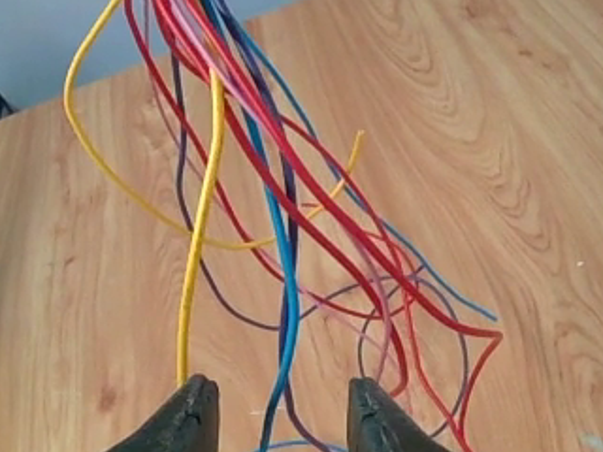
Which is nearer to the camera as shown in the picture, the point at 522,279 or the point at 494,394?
the point at 494,394

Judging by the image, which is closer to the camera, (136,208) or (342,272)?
(342,272)

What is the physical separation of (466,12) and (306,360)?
315 millimetres

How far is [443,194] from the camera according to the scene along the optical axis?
0.459 m

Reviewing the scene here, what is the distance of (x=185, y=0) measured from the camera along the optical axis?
0.132 metres

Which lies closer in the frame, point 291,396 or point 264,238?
point 291,396

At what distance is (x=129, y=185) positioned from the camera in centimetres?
55.7

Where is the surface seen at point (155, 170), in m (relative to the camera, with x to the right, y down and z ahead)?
(-0.111, -0.041, 0.560)

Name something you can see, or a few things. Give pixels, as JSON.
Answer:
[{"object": "wires", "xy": [255, 132]}]

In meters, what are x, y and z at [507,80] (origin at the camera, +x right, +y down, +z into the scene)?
(0.140, -0.098, 0.511)

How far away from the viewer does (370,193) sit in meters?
0.479

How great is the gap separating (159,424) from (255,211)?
1.280 ft

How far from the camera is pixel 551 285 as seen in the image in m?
0.394

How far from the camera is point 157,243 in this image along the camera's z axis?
0.507 metres

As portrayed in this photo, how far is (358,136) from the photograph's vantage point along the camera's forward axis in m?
0.515

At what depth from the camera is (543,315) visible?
38.3cm

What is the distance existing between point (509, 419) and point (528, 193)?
0.485 ft

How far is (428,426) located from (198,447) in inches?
10.67
